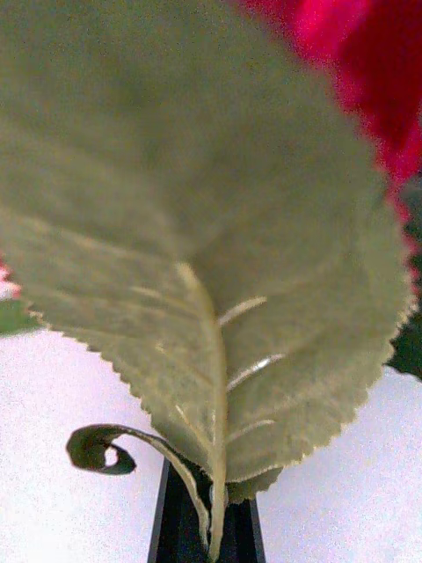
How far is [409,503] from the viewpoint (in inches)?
4.42

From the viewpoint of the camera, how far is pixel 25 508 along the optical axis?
0.10 metres

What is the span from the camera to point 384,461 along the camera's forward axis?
0.11m

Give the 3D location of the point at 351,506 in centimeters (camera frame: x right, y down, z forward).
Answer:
(4.6, 7.3, 11.1)

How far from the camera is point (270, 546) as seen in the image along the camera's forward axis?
0.358 ft

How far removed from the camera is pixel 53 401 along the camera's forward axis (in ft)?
0.32

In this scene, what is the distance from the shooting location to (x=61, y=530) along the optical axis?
103 mm

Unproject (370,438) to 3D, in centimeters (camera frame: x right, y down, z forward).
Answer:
(5.1, 5.0, 10.8)

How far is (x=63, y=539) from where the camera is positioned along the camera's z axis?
10.3cm

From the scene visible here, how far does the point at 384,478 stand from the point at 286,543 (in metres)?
0.04

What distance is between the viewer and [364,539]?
11.3 cm

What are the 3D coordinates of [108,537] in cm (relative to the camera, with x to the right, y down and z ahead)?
(-3.1, 7.9, 10.5)

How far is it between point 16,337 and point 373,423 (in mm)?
110

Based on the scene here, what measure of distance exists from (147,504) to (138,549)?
1.6cm

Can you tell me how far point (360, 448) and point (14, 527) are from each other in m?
0.11

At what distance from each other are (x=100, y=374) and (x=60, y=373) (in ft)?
0.04

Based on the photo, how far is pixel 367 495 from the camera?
111 millimetres

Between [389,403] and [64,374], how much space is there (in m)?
0.10
